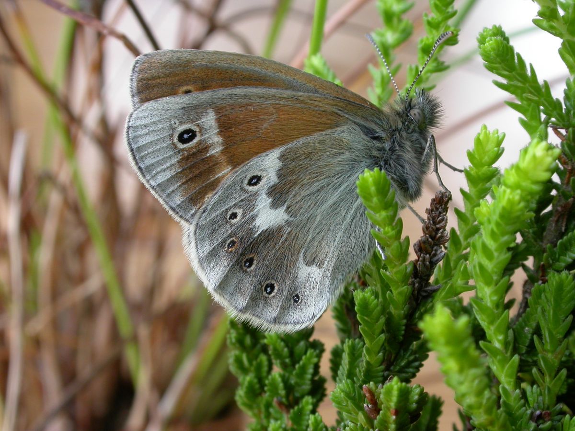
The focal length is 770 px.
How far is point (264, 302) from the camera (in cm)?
6.2
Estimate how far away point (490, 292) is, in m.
0.05
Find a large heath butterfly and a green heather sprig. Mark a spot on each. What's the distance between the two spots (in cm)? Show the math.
Large heath butterfly: pixel (270, 173), depth ≈ 6.7 cm
Green heather sprig: pixel (500, 251), depth ≈ 4.9 cm
Gap across the image ≈ 1.6 cm
Depth gap = 6.7 − 4.9 = 1.8 cm
Total distance = √(gap across the image² + depth gap²) = √(1.6² + 1.8²) = 2.4 cm
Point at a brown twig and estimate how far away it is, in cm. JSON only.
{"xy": [430, 244], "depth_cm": 5.4}
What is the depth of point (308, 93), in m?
0.07
